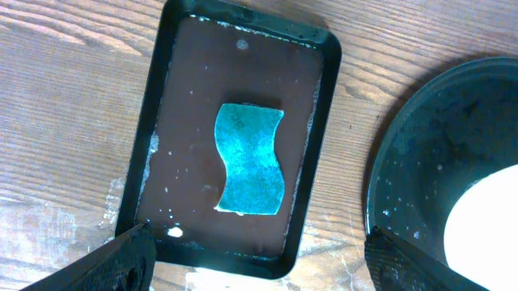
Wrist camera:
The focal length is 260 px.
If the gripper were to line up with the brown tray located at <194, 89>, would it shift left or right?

Left

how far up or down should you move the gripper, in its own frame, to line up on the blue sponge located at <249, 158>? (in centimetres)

Down by 7.0 centimetres

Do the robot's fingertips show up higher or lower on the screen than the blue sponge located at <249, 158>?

Lower

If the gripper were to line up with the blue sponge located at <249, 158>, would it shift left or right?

Left

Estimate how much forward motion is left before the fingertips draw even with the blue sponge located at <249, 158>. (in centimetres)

18.7 centimetres

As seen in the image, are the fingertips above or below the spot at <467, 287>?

Above

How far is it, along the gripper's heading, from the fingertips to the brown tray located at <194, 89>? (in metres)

0.225 metres

